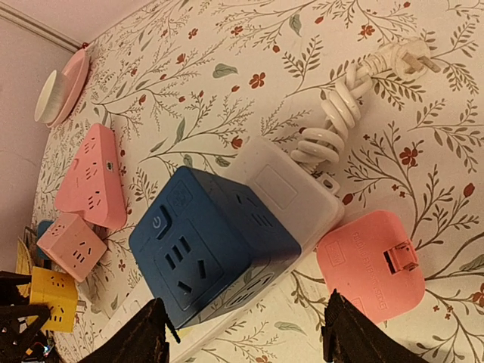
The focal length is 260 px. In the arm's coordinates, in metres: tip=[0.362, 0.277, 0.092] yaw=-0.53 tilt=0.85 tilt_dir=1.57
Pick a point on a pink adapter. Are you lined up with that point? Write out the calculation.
Pink adapter: pixel (367, 257)
Where the gripper would land if it went straight down: (308, 283)
Error right in the image ≈ 0.042 m
Error up in the image ≈ 0.015 m
Image right, in the arm's axes = (cos(yaw), sin(yaw)) = (cos(-0.53), sin(-0.53)) = (0.863, -0.506)
Image up, in the arm's axes = (-sin(yaw), cos(yaw)) = (0.506, 0.863)
Move = error right × image right + error up × image up = 0.042 × (0.863, -0.506) + 0.015 × (0.506, 0.863) = (0.044, -0.008) m
Target = tip + move = (0.362, 0.277) + (0.044, -0.008) = (0.406, 0.269) m
Distance to move = √(0.044² + (-0.008)²) = 0.045 m
Lined up (within 0.02 m)? 0.045 ≥ 0.02, so no
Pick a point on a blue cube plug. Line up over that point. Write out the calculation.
Blue cube plug: pixel (209, 246)
Where the gripper would land if it went straight down: (308, 283)
Error right in the image ≈ -0.013 m
Error up in the image ≈ 0.027 m
Image right, in the arm's axes = (cos(yaw), sin(yaw)) = (cos(-0.53), sin(-0.53)) = (0.863, -0.506)
Image up, in the arm's axes = (-sin(yaw), cos(yaw)) = (0.506, 0.863)
Move = error right × image right + error up × image up = -0.013 × (0.863, -0.506) + 0.027 × (0.506, 0.863) = (0.002, 0.030) m
Target = tip + move = (0.362, 0.277) + (0.002, 0.030) = (0.364, 0.307) m
Distance to move = √(0.002² + 0.030²) = 0.030 m
Lined up to begin with (within 0.02 m)? 0.030 ≥ 0.02, so no
